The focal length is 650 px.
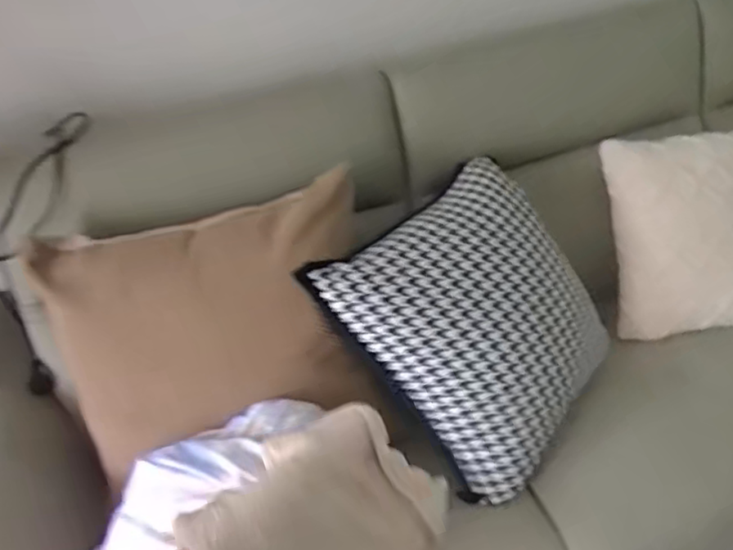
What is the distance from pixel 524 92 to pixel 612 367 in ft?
2.141

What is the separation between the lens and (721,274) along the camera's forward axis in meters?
1.173

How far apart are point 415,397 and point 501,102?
780 millimetres

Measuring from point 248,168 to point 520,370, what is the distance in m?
0.806

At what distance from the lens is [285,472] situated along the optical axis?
48.1 centimetres

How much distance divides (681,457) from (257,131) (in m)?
1.051

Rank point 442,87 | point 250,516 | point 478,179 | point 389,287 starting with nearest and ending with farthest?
point 250,516
point 389,287
point 478,179
point 442,87

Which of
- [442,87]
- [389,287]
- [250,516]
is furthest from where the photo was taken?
[442,87]

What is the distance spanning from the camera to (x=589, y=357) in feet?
3.643

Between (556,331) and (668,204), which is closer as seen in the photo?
(556,331)

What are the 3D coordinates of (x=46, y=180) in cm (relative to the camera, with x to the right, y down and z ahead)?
(-48.9, -14.5, 103.1)

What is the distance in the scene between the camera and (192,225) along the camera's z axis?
1.054 meters

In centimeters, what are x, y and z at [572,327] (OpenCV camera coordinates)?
(35.3, 9.1, 109.0)

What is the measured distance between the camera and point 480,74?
136.9 centimetres

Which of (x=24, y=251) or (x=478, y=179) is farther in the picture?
(x=478, y=179)

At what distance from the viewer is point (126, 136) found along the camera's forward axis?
1.335m

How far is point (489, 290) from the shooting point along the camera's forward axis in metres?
1.018

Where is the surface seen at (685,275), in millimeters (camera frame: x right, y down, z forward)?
(603, 1, 1187)

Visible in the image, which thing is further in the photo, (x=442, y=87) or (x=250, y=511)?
(x=442, y=87)

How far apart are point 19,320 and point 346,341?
57.4 centimetres

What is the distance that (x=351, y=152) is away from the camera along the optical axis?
4.877 ft

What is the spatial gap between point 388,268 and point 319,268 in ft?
0.348

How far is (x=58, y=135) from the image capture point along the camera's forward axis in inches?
44.50
